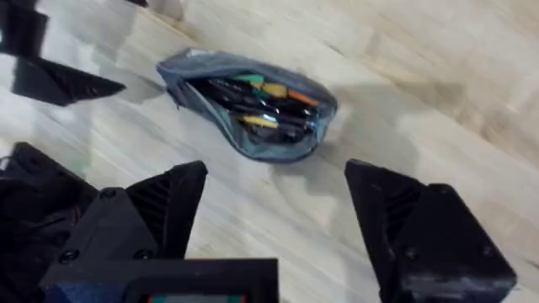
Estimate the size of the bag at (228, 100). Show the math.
Real span ≈ 21.3 cm
Endpoints: (162, 78), (325, 133)
Apparent span = √((325 - 162)² + (133 - 78)²) = 172 px
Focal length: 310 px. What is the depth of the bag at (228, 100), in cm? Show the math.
Depth = focal length · real span / apparent span = 310 · 21.3 / 172 = 38.4 cm
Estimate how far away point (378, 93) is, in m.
0.408
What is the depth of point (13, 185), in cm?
41.0
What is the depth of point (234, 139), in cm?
36.0
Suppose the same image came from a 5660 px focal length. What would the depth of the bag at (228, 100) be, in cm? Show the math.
Depth = focal length · real span / apparent span = 5660 · 21.3 / 172 = 700.9 cm
